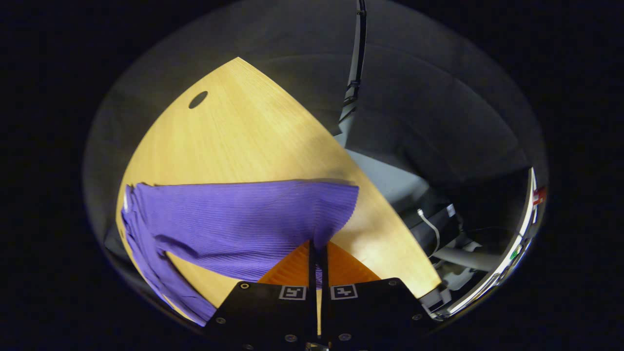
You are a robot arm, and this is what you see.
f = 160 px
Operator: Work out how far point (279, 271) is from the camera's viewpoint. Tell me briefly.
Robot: Along the camera's viewing axis, point (279, 271) is 8.9 cm out.
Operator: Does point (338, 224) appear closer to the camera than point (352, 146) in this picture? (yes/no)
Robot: Yes.
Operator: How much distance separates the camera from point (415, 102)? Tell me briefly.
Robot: In this image, the depth of point (415, 102) is roughly 35.2 cm.
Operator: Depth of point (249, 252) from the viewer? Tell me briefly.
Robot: The estimated depth of point (249, 252) from the camera is 14.4 cm.
